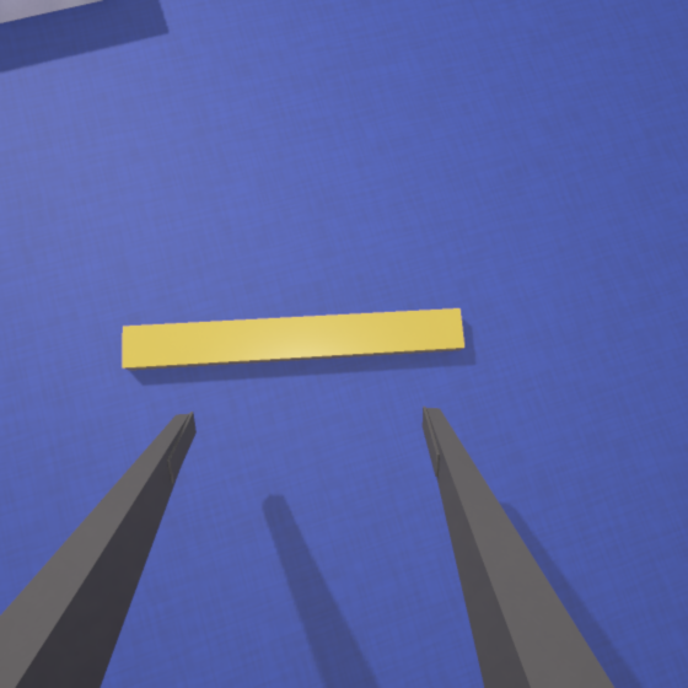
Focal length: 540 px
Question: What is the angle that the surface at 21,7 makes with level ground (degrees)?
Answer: 90

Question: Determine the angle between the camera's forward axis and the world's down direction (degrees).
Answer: 12

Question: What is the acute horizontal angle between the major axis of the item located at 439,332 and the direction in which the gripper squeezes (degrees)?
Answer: 3

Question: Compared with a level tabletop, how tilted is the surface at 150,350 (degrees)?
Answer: 0

